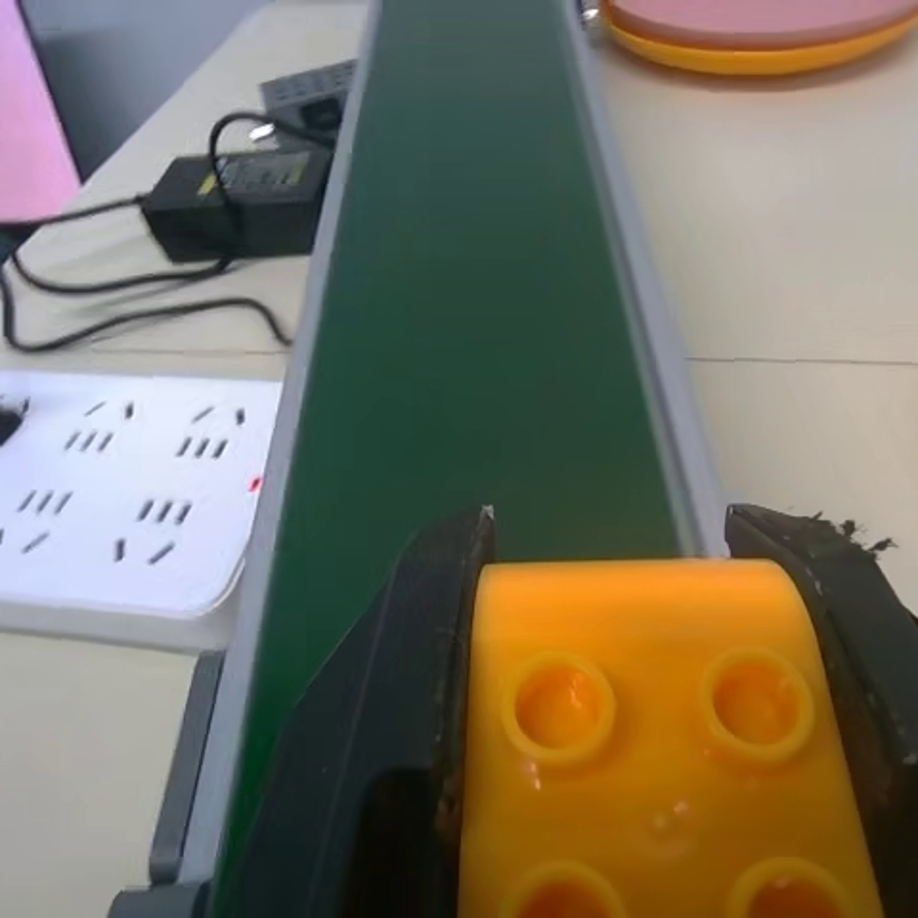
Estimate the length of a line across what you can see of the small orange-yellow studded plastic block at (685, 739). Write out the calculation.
Actual size ≈ 3.2 cm
Edge pixels: (471, 739), (838, 739)
Apparent size = 838 − 471 = 367 px
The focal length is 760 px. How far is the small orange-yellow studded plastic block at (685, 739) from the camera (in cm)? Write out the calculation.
Distance from the camera = focal length × actual size ÷ apparent size = 760 × 3.2 ÷ 367 = 6.6 cm
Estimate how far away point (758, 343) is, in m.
0.282
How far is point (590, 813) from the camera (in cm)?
6.2
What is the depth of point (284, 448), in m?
0.178
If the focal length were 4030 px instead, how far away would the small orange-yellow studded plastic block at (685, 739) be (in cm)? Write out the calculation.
Distance from the camera = focal length × actual size ÷ apparent size = 4030 × 3.2 ÷ 367 = 35.1 cm
